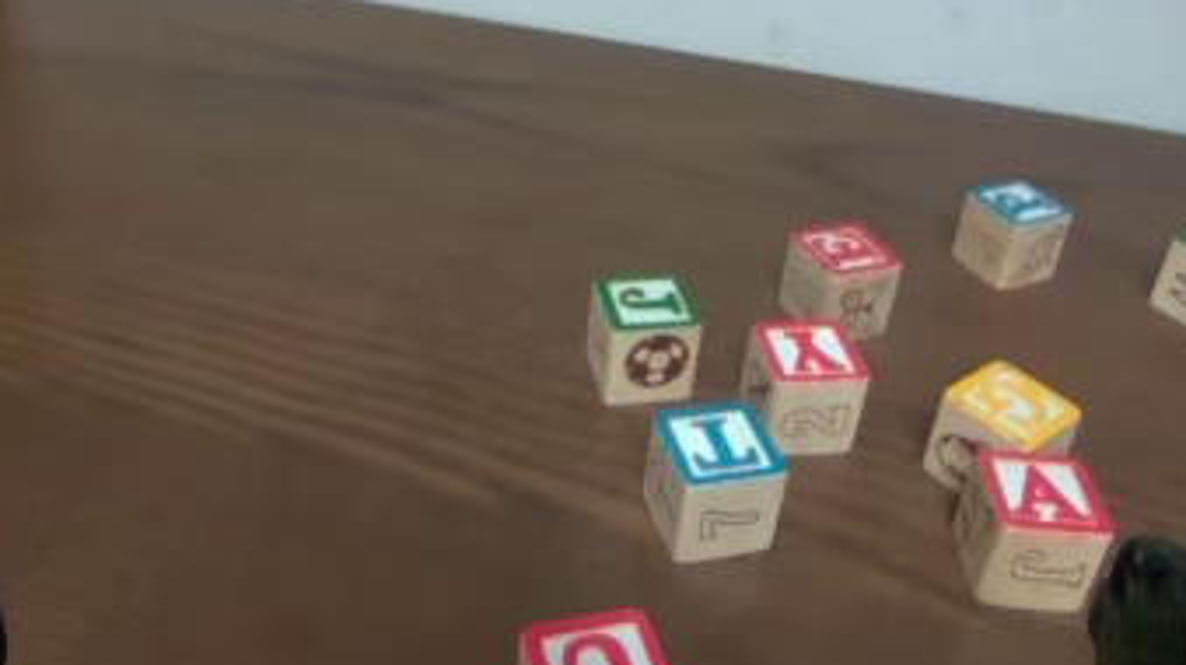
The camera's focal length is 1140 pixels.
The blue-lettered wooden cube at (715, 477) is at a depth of 0.303 m.
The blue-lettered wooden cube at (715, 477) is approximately 0.039 m in width.
